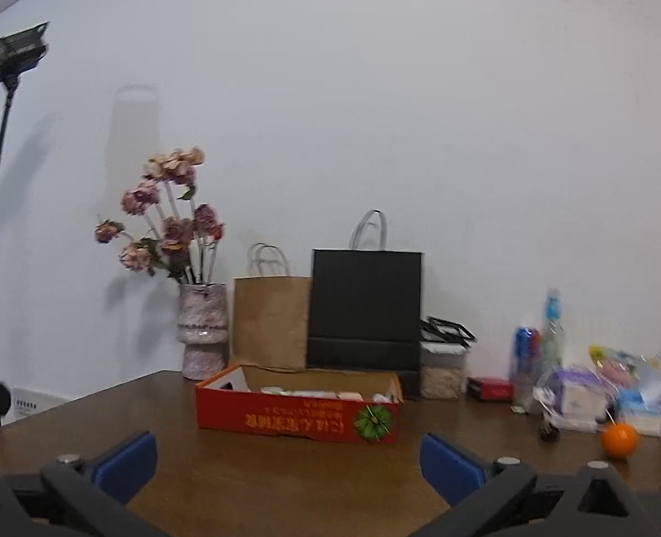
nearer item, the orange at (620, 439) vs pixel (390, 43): the orange at (620, 439)
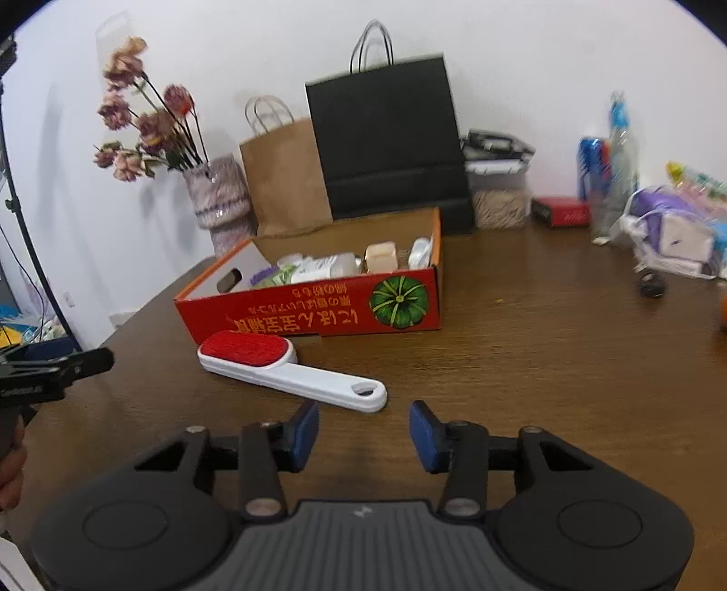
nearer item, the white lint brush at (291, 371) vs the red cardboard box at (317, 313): the white lint brush
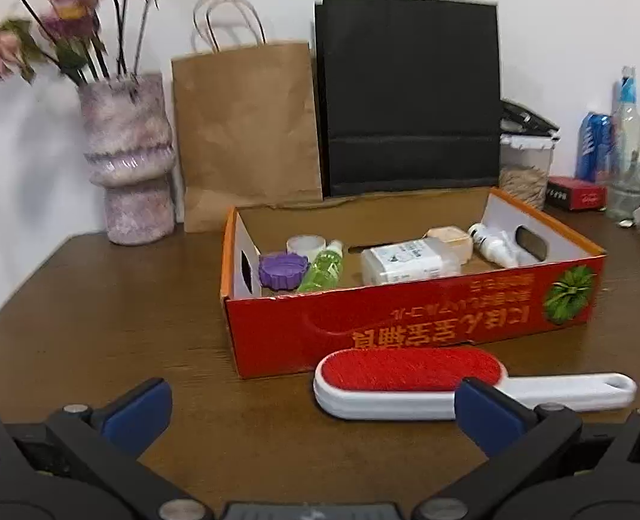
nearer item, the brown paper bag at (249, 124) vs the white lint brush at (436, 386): the white lint brush
